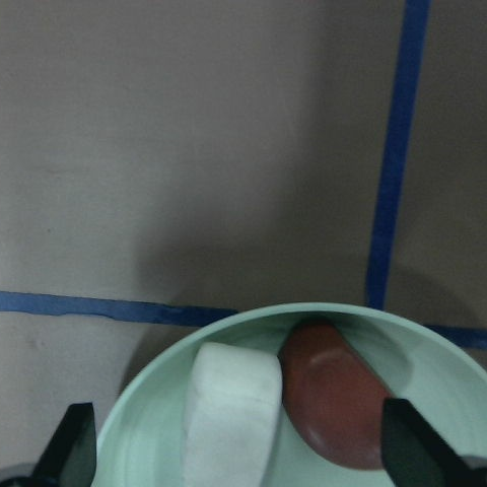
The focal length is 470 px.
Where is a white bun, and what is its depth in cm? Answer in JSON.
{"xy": [231, 411], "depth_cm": 18.1}
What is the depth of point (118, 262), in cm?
21.6
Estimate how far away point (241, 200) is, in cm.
20.8
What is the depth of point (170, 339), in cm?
22.4
